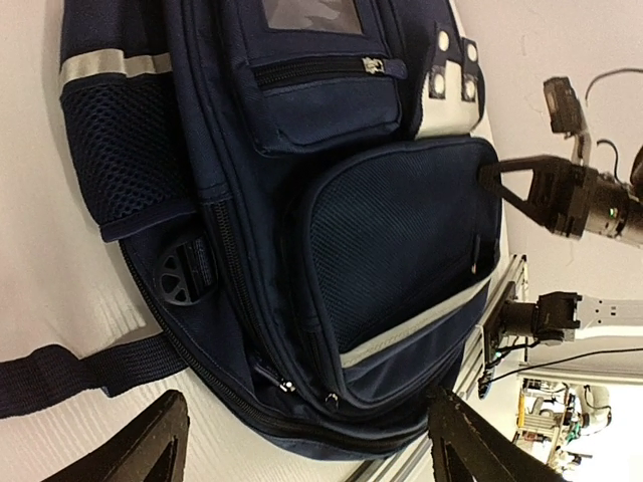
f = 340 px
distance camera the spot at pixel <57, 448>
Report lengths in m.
about 0.117 m
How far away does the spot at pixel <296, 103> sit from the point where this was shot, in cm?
about 15.0 cm
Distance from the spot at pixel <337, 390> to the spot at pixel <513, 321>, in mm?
about 493 mm
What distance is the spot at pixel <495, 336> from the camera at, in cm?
about 51.1 cm
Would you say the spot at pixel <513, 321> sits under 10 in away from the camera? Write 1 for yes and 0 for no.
0
